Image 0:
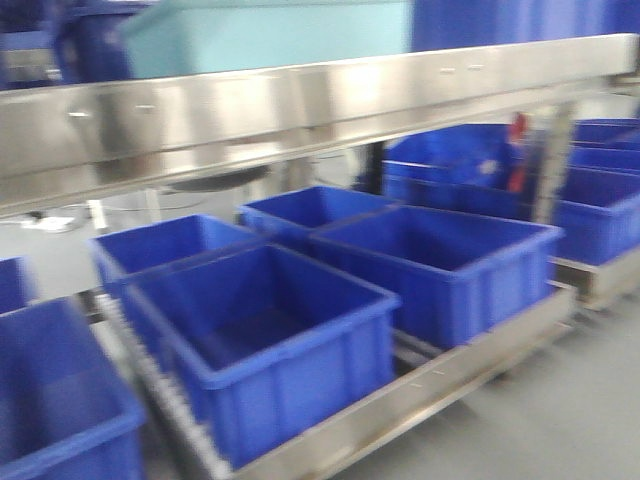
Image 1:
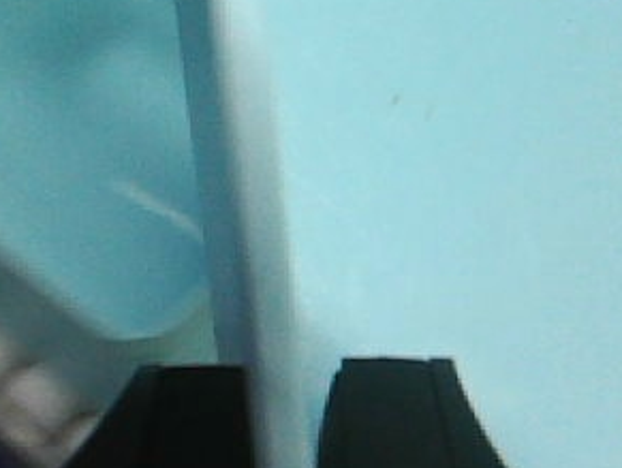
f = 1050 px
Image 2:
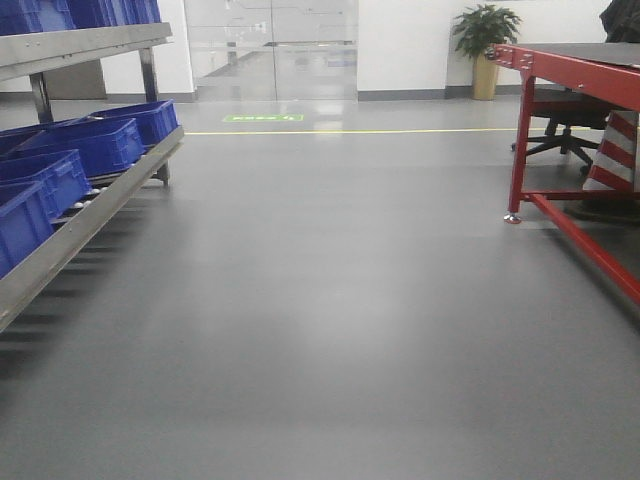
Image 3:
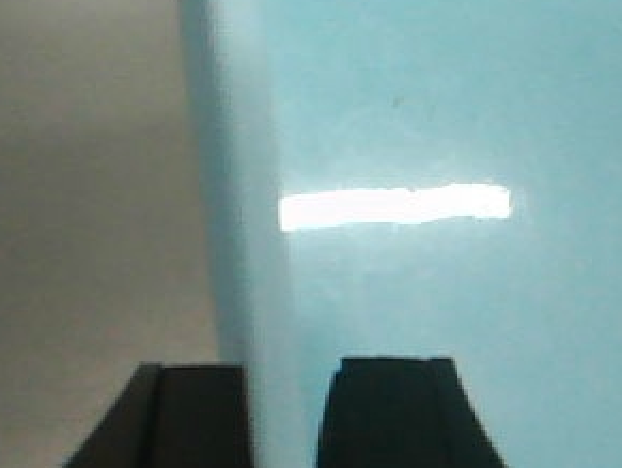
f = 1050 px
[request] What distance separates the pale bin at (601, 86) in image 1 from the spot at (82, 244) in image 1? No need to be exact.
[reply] That's roughly 290 millimeters.
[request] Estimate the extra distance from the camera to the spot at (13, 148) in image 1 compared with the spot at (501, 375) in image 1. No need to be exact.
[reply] It's 291 millimeters farther away.
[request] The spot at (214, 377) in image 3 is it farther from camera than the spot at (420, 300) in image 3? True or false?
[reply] false
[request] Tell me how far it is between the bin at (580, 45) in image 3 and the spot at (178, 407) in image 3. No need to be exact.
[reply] Somewhere around 117 millimeters.
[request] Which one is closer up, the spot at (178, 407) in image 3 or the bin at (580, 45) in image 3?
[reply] The spot at (178, 407) in image 3 is nearer.
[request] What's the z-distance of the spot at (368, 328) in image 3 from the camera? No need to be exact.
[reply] 177 millimeters, roughly.
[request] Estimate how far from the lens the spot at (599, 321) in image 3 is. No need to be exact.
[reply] I'd estimate 177 millimeters.
